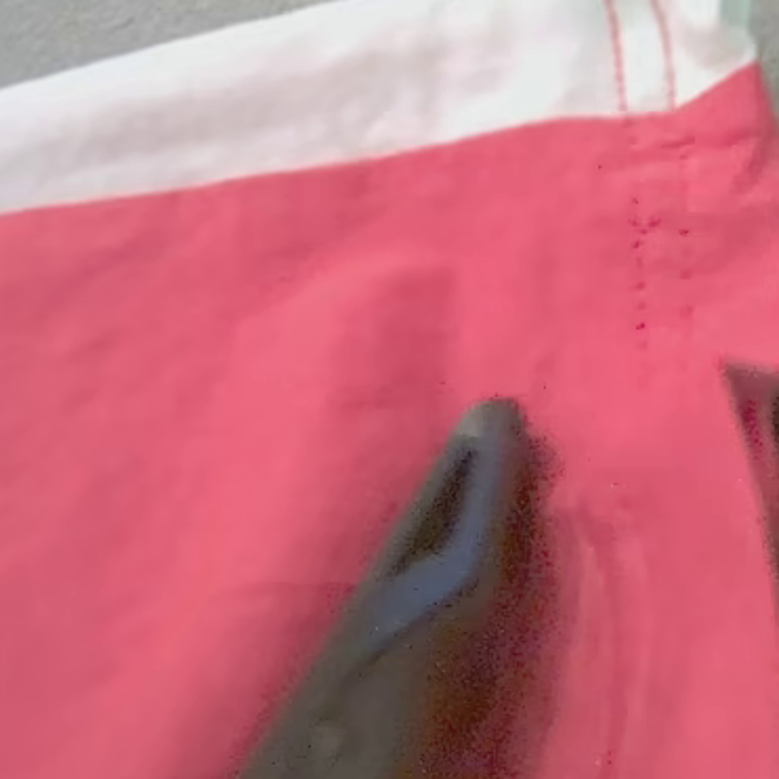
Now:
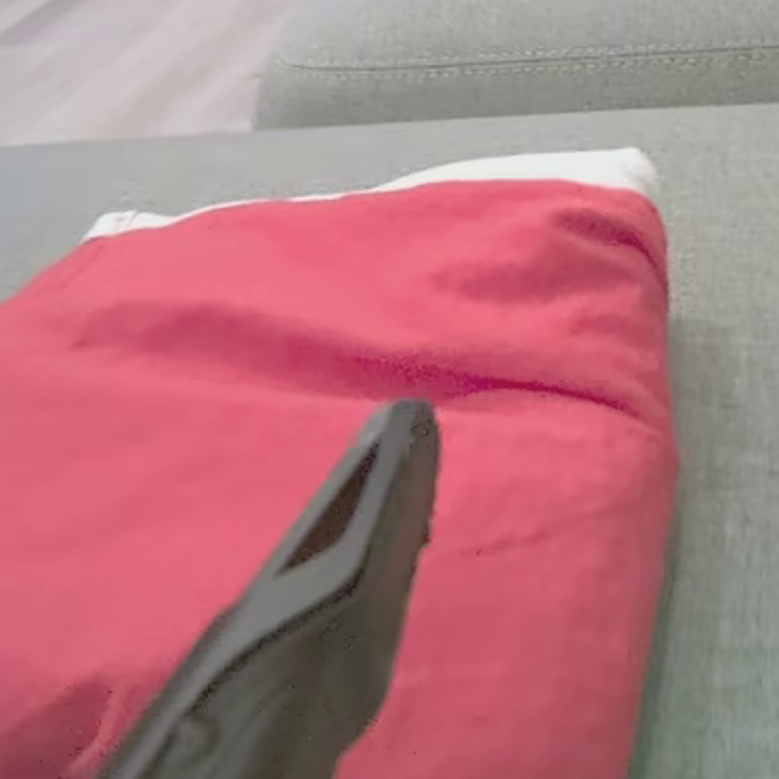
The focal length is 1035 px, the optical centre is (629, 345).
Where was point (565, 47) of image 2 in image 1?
out of view
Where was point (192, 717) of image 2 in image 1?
on the gripper
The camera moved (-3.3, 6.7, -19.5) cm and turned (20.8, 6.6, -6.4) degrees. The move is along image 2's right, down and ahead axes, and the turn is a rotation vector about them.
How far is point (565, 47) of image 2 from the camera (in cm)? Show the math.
In image 1: out of view, so can't triangulate
Depth ≈ 54.2 cm
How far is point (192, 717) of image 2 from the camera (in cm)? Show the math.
In image 1: it moves with the camera, so can't triangulate
Depth ≈ 7.0 cm
